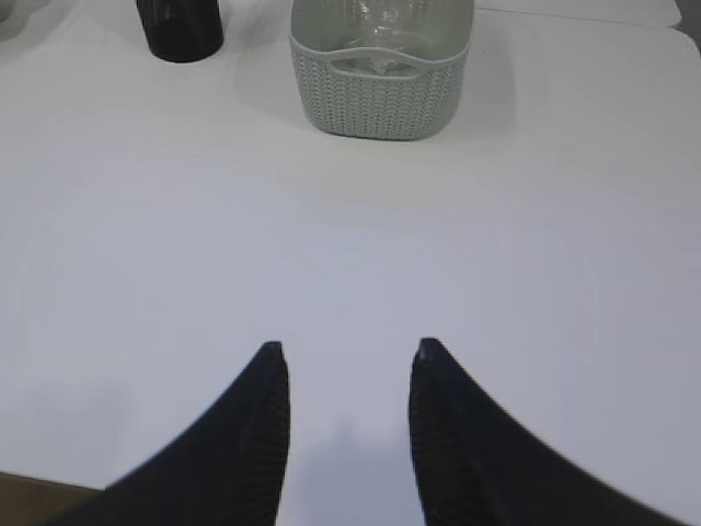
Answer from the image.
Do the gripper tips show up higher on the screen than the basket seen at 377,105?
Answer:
No.
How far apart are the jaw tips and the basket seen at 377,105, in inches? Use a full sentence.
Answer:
From the end effector fingertips to the basket seen at 377,105 it is 14.3 inches.
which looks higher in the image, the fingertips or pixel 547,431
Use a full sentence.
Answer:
In the image, the fingertips appear higher than pixel 547,431.
